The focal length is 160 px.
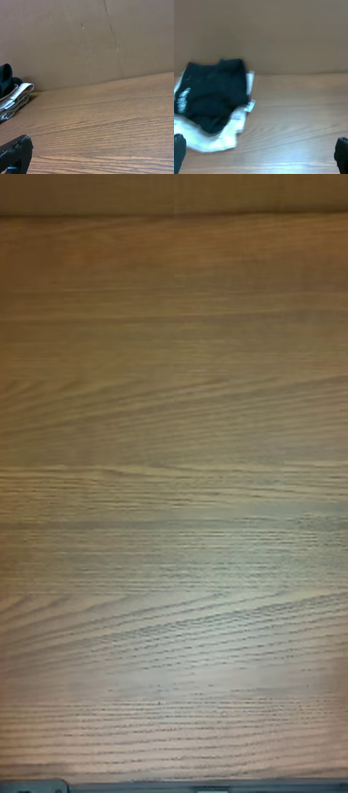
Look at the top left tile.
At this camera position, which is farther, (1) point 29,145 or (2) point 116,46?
(2) point 116,46

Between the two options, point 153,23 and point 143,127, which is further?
point 153,23

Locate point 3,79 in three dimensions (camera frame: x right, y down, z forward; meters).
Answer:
(-0.329, -0.032, 0.661)

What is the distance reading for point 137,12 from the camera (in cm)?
49.4

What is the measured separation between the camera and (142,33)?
0.523m

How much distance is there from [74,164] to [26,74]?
1.833 feet

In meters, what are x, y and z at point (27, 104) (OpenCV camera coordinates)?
(-0.253, 0.076, 0.711)

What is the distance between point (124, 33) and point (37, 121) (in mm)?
426

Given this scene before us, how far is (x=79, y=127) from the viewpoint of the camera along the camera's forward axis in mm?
439

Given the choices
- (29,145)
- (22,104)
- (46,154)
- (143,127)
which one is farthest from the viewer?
(22,104)

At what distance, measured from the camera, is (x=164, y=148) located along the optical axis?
0.942 feet

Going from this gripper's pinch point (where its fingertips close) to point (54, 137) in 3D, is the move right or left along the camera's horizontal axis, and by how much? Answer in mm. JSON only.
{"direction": "left", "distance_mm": 97}

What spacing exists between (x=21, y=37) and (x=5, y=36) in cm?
7.3

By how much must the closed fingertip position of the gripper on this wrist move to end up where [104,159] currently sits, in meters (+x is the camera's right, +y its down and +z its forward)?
(0.025, 0.113, 0.220)

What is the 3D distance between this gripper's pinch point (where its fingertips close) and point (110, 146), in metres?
0.268

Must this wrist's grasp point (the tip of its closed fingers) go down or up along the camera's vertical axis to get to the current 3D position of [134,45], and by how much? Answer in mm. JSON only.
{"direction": "up", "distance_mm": 187}

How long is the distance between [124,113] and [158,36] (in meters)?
0.301

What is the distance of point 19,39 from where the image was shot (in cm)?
67.9

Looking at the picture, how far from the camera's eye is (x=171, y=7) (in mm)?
458

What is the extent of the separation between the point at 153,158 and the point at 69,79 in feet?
1.661

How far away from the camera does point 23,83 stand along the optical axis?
2.362 feet

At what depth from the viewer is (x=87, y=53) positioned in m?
0.621

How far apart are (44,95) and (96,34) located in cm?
37.2

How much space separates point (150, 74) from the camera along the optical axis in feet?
1.945

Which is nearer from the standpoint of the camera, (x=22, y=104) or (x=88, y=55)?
(x=88, y=55)

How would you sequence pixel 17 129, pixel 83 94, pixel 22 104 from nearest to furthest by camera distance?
pixel 17 129 < pixel 83 94 < pixel 22 104

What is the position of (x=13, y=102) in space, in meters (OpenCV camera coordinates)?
(-0.277, 0.060, 0.630)
